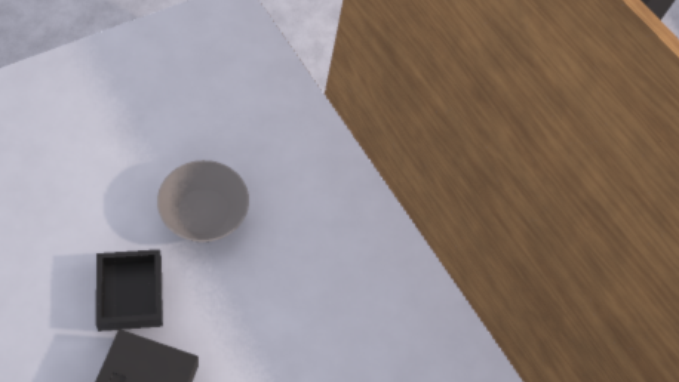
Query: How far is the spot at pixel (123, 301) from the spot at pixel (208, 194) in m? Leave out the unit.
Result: 0.200
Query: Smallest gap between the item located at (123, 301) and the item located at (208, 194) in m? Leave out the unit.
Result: 0.029
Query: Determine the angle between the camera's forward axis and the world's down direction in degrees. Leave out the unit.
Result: 29
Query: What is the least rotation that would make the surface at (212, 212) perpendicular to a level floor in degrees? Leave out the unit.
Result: 90
